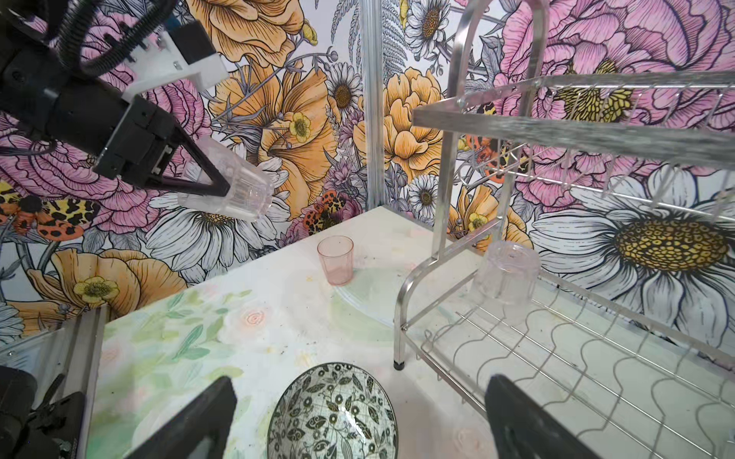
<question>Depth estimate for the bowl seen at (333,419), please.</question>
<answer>28.0 cm</answer>
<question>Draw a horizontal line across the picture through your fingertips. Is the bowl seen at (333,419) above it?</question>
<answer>No</answer>
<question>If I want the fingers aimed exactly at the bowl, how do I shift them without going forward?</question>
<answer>Left: 2.7 cm, then down: 19.9 cm</answer>
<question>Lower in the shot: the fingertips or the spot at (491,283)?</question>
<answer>The fingertips</answer>
